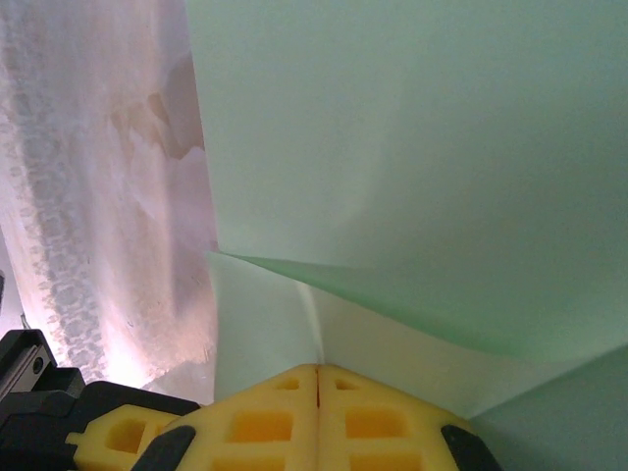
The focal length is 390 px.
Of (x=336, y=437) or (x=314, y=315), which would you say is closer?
(x=336, y=437)

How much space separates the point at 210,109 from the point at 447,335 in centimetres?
7.9

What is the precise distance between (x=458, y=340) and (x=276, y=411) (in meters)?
0.035

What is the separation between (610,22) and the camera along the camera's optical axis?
0.140 feet

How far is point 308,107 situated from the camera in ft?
0.252

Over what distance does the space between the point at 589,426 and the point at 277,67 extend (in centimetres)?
8.2

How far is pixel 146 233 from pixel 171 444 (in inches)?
4.27

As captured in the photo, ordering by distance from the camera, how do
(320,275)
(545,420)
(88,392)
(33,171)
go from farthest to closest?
1. (33,171)
2. (88,392)
3. (320,275)
4. (545,420)

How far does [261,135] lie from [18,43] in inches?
8.90

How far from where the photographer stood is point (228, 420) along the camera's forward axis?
0.067 meters

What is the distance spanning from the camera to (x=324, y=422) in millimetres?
65

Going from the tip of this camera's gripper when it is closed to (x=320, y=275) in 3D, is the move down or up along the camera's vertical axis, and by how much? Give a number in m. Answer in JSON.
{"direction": "up", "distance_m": 0.027}

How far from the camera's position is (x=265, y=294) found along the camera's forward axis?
10.1 centimetres

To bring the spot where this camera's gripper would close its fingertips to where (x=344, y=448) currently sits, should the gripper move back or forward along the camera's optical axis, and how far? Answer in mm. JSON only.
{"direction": "back", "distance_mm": 35}

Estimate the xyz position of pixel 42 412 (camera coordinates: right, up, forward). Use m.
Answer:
(-0.081, -0.052, 0.114)

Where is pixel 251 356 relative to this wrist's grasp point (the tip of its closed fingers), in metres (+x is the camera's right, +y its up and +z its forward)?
(-0.019, 0.001, 0.020)

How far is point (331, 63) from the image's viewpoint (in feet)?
0.231

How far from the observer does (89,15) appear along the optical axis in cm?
14.2

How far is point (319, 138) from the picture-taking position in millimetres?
77

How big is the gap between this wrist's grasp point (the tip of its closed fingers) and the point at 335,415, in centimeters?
2.6

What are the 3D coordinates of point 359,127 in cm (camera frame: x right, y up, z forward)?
(0.8, 2.0, 6.9)

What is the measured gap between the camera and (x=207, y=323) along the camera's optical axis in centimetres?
13.2

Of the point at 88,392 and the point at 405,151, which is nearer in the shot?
the point at 405,151

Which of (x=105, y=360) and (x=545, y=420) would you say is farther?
(x=105, y=360)

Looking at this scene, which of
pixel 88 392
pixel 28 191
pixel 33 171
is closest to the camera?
pixel 88 392

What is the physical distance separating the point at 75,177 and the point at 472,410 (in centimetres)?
21.8

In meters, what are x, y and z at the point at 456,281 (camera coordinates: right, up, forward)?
(0.023, -0.007, 0.063)
